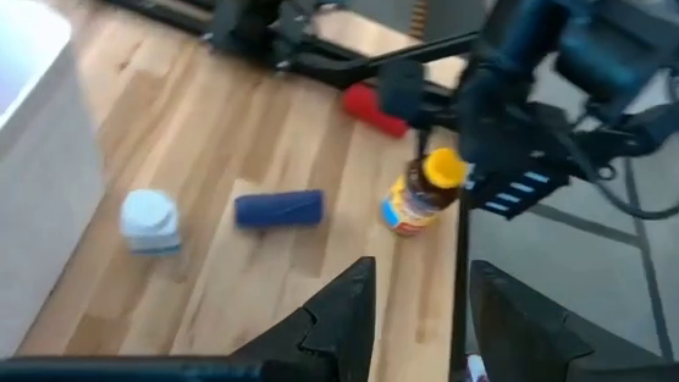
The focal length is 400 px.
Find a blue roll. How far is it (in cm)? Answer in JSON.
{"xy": [291, 208], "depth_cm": 47.6}
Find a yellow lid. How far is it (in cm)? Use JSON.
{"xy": [443, 165], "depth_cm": 46.1}
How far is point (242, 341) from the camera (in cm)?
42.7
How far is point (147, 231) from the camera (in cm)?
37.4
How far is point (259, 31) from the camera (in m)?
0.56
